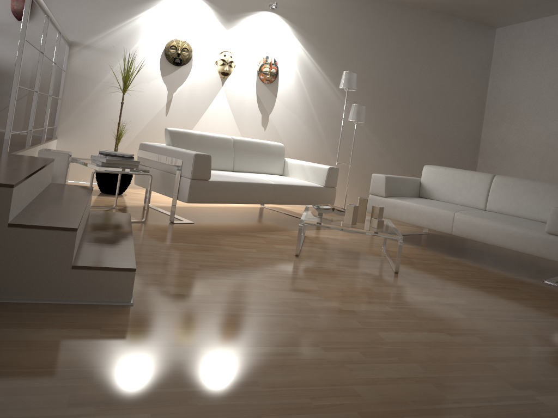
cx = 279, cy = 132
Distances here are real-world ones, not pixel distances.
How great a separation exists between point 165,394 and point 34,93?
9.56 feet

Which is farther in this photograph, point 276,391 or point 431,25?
point 431,25

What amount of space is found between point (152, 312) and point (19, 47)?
190cm

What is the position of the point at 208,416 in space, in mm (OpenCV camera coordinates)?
(-190, 770, 1293)

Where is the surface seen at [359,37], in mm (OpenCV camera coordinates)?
(1047, -1229, 6171)

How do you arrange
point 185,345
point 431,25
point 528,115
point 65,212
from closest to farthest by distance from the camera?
1. point 185,345
2. point 65,212
3. point 528,115
4. point 431,25

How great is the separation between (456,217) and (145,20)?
381 cm

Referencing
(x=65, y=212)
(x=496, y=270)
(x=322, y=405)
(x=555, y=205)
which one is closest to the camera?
(x=322, y=405)

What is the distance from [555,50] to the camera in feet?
19.2

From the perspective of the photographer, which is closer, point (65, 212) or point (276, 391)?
point (276, 391)

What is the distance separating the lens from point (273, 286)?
252 cm

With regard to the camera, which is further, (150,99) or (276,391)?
(150,99)

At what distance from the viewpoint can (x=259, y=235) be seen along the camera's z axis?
12.4ft

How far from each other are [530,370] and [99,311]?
5.67ft

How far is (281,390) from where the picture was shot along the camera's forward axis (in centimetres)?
148

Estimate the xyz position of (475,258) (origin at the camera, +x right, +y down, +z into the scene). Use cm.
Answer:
(169, 109, 410)

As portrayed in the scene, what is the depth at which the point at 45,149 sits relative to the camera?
324 centimetres

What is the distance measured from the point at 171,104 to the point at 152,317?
12.4 feet

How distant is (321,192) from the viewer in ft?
15.4

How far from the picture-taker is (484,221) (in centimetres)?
383

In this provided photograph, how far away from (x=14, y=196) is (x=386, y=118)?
16.7 ft

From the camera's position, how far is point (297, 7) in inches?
232

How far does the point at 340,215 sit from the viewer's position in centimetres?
374
